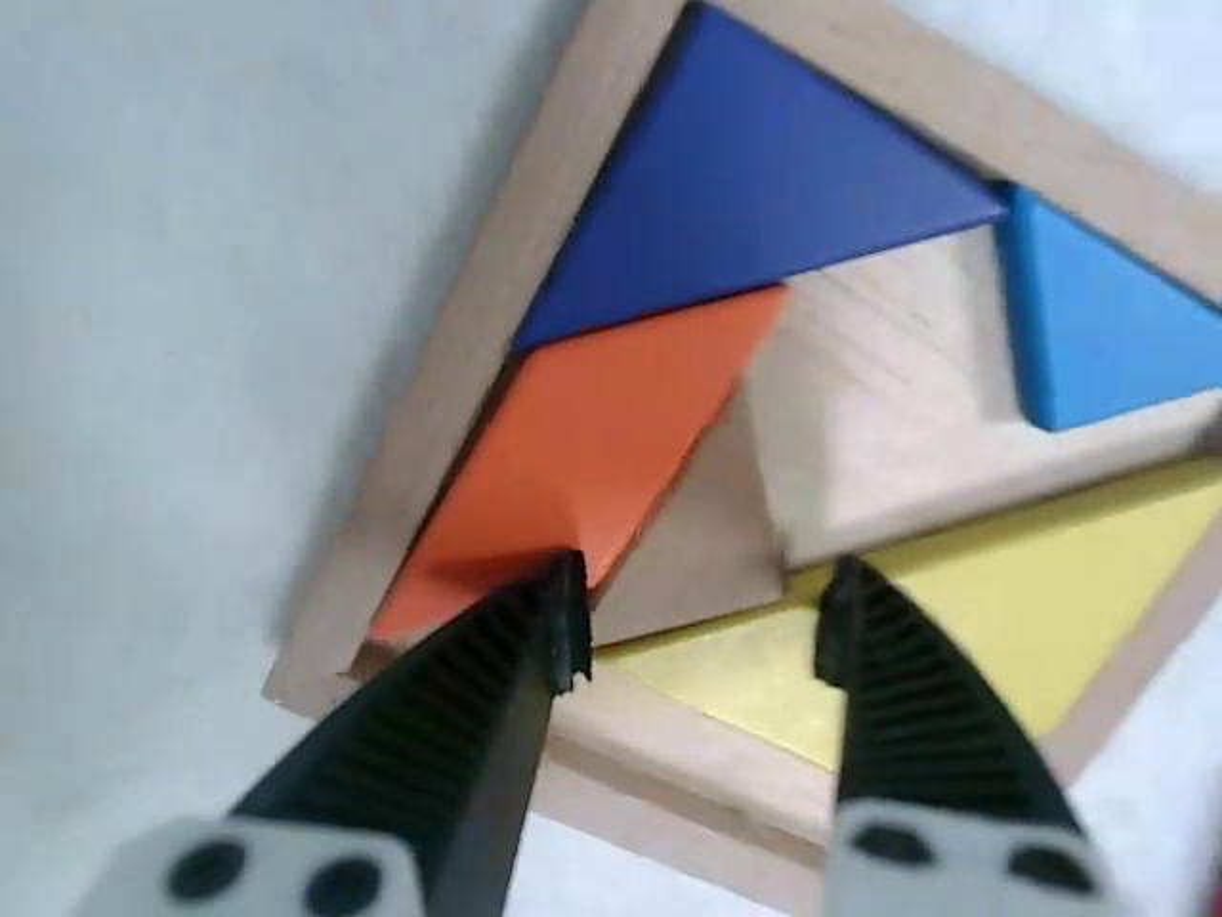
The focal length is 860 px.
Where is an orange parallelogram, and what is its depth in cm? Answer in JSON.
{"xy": [594, 430], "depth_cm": 11.9}
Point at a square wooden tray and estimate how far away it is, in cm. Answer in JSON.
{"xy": [573, 191], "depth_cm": 11.0}
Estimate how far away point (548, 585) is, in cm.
11.9
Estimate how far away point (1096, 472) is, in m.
0.13
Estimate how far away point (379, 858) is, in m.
0.07
